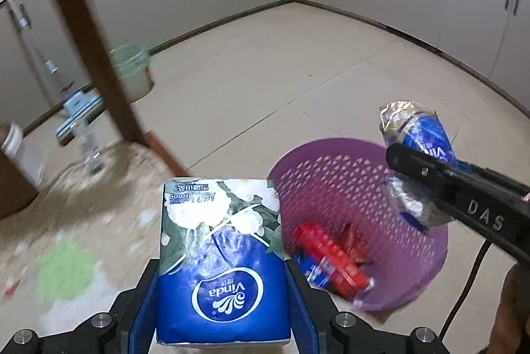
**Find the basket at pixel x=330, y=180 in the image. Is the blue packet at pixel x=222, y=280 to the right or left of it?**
left

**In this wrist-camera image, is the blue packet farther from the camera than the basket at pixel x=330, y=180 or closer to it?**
closer

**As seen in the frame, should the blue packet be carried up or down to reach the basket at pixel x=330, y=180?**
up

